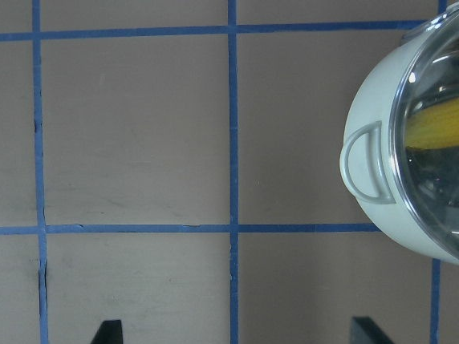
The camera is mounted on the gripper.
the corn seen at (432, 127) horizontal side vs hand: right
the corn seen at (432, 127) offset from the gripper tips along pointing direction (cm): 20.0
